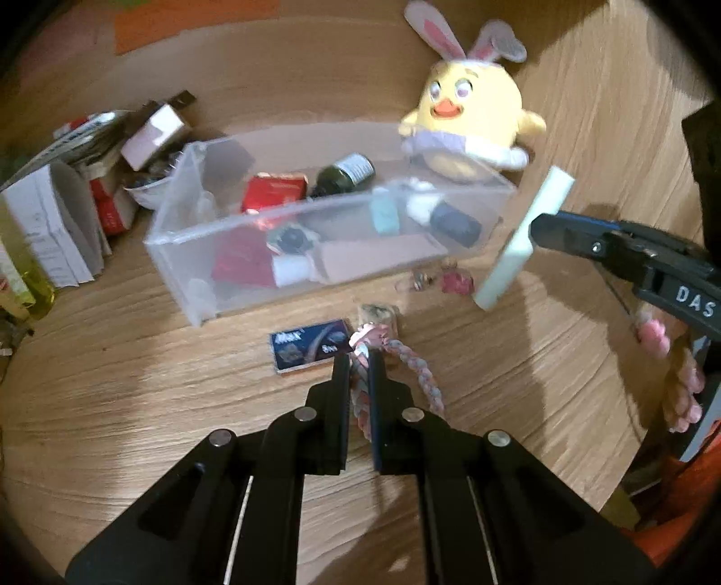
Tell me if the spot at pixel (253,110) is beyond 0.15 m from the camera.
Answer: Yes.
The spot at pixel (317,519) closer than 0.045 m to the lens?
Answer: No.
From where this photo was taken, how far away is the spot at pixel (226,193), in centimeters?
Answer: 26.1 cm.
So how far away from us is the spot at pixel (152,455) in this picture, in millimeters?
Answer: 106 mm.
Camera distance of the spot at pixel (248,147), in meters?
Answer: 0.232 m.
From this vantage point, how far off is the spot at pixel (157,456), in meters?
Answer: 0.107 m.
